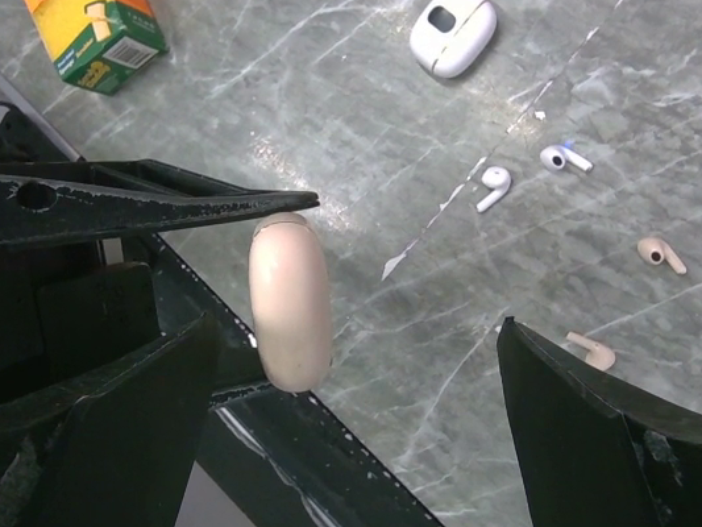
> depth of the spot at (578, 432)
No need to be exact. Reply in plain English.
The spot at (578, 432) appears at a camera distance of 88 millimetres.
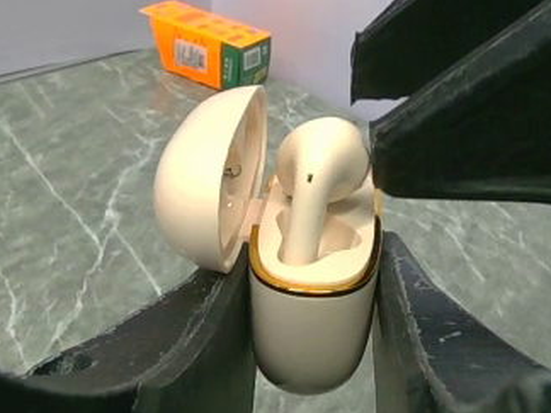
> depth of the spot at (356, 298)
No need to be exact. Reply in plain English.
The spot at (356, 298) appears at a camera distance of 108 millimetres.
